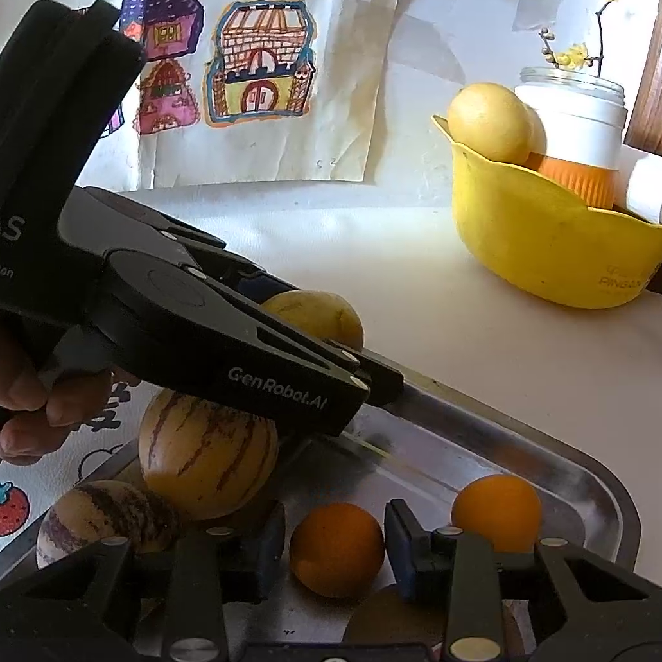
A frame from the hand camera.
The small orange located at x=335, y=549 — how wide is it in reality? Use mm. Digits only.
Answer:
28
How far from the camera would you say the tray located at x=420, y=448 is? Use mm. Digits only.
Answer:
216
